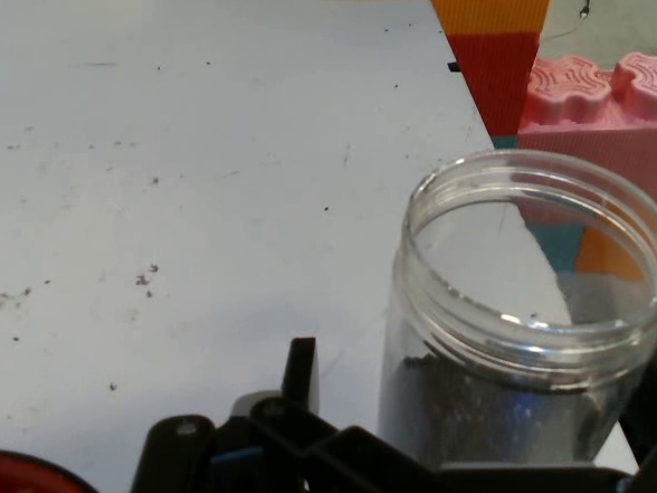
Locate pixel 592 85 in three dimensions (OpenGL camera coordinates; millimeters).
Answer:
(368, 225, -942)

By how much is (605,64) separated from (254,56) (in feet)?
4.457

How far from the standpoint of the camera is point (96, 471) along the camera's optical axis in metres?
0.309

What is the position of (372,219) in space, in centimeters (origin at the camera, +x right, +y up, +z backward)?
(2.8, 1.7, -43.1)

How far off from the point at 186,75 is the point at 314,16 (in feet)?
0.492

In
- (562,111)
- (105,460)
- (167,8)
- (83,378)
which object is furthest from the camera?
(562,111)

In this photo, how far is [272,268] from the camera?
1.313 feet

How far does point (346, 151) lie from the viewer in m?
0.485

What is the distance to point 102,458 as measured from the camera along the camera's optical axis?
31.3 centimetres

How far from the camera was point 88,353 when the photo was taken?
0.356 metres

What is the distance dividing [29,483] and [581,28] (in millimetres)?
1874

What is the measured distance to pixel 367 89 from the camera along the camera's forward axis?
0.546 metres

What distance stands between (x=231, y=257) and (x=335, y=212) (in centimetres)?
7.5

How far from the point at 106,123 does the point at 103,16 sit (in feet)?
0.599

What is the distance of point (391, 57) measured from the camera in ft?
1.914

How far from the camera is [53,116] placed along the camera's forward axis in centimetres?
51.8

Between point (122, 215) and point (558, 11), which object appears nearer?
point (122, 215)

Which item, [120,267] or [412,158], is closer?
[120,267]

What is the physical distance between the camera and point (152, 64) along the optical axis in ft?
1.884

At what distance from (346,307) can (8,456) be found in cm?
18.6

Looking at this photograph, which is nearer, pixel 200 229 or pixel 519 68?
pixel 200 229

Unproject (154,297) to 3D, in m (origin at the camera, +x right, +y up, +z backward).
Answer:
(-0.098, -0.029, -0.384)

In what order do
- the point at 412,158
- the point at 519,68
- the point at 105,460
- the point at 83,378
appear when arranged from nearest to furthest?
the point at 105,460 < the point at 83,378 < the point at 412,158 < the point at 519,68
